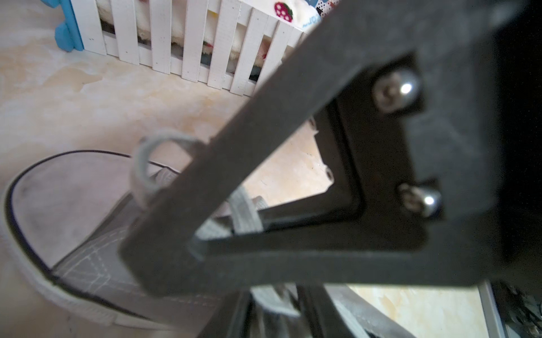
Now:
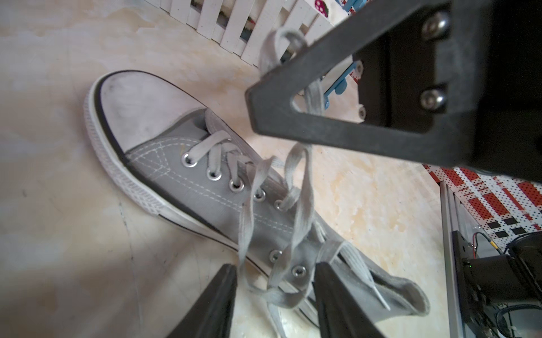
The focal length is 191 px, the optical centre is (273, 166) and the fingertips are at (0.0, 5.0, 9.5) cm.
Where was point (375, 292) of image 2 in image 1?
out of view
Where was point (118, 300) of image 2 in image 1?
out of view
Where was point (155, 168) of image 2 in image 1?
[91, 280]
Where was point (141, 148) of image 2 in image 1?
[69, 259]
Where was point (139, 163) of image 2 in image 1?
[70, 279]
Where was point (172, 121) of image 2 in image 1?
[107, 212]
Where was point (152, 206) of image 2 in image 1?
[102, 319]
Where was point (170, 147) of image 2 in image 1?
[107, 247]
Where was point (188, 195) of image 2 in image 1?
[139, 301]
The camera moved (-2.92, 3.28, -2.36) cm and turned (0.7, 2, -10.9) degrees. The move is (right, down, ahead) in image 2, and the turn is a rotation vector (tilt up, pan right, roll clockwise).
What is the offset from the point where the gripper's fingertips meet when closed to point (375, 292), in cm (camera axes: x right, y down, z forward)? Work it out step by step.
Same point in image 1: out of view, so can't triangulate
Depth: about 11.9 cm
Right of the camera: about 6.4 cm
Down from the camera: about 7.4 cm
From the fingertips = (right, down, depth) - fingertips = (6.4, 7.4, 11.9) - (0.0, 5.0, 9.5) = (6.4, 2.4, 2.4) cm
Would the fingertips close on that exact spot? no
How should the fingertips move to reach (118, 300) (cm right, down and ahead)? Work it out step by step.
Same point in image 1: out of view, so can't triangulate
Depth: about 10.1 cm
Right of the camera: about -8.3 cm
Down from the camera: about 6.7 cm
From the fingertips = (right, down, depth) - fingertips = (-8.3, 6.7, 10.1) - (0.0, 5.0, 9.5) = (-8.3, 1.7, 0.6) cm
Would the fingertips close on that exact spot? no
